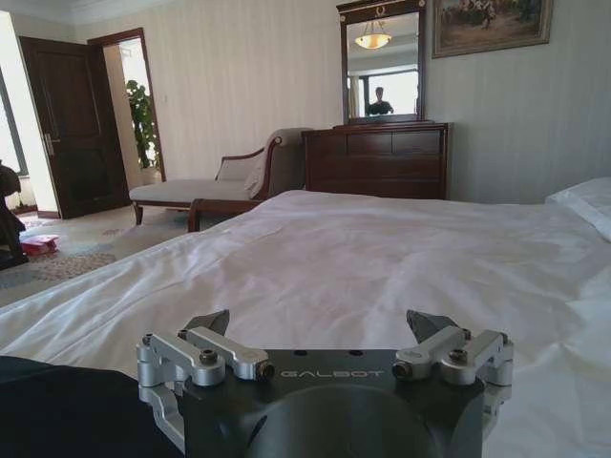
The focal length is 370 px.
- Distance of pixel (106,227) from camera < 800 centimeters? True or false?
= True
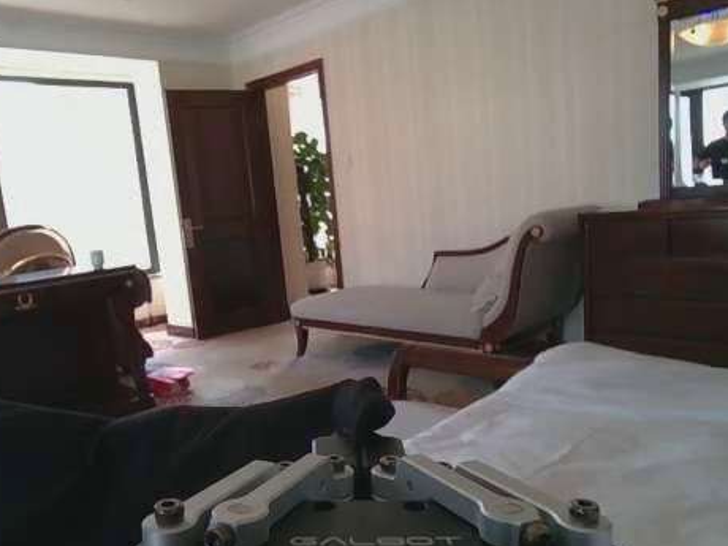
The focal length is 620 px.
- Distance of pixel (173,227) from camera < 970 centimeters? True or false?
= True
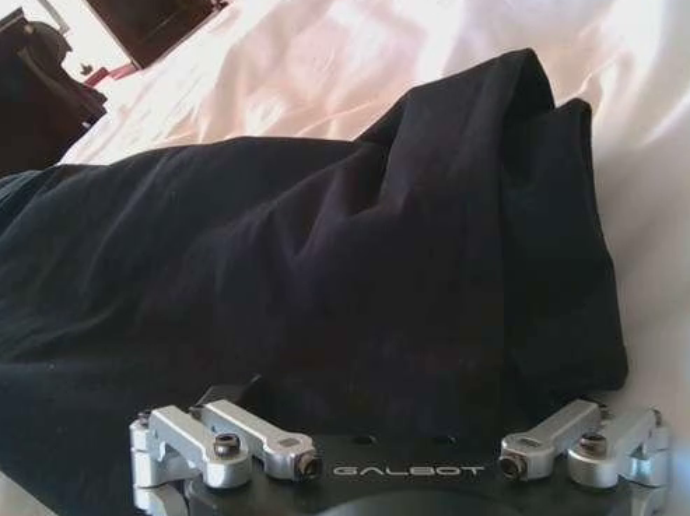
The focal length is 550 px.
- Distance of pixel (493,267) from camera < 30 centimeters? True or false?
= True
